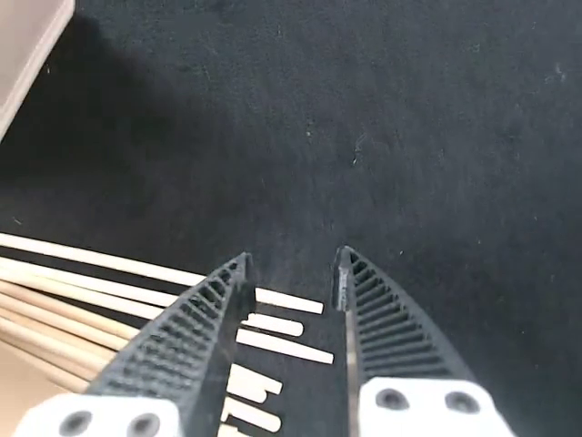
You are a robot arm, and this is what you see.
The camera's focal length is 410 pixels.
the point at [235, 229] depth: 8 inches
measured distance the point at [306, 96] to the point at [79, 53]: 6 inches
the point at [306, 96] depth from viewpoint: 9 inches
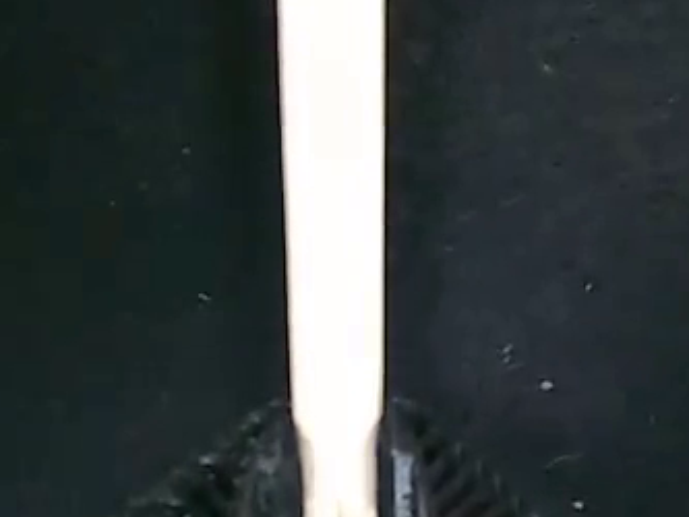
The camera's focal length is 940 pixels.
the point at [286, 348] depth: 6 inches
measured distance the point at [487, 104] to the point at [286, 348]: 2 inches
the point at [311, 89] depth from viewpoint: 5 inches
